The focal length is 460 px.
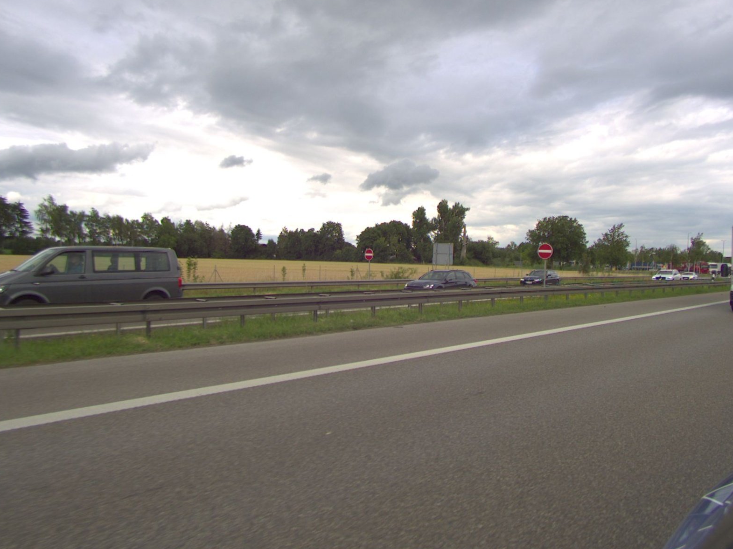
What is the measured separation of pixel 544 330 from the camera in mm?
11232

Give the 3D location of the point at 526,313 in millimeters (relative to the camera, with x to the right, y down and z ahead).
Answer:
(5160, 1203, 15228)

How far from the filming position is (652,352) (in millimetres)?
8599

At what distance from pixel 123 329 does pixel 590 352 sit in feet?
31.4

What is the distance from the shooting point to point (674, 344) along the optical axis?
9.59m

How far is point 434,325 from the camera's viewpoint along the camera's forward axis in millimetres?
11723

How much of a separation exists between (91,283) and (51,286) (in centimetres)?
87

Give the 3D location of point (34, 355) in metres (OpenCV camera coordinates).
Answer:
(-4.96, 1.16, 6.71)

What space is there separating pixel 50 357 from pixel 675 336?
12.3 metres

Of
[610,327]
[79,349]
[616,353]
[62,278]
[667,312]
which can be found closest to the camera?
[79,349]

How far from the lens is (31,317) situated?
707cm

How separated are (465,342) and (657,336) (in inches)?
189

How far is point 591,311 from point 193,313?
13.3m

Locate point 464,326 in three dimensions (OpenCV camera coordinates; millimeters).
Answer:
(2406, 1237, 11605)

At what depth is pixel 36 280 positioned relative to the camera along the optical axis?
34.9 ft

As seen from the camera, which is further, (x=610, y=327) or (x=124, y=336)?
(x=610, y=327)

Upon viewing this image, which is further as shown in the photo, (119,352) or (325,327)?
(325,327)

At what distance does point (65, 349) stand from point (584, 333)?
10505 millimetres

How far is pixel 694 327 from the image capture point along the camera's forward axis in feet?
39.9

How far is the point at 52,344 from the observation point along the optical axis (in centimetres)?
813

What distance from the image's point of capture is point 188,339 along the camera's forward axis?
8397 millimetres

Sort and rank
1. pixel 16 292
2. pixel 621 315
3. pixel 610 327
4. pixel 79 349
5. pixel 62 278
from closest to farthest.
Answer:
pixel 79 349 < pixel 16 292 < pixel 62 278 < pixel 610 327 < pixel 621 315
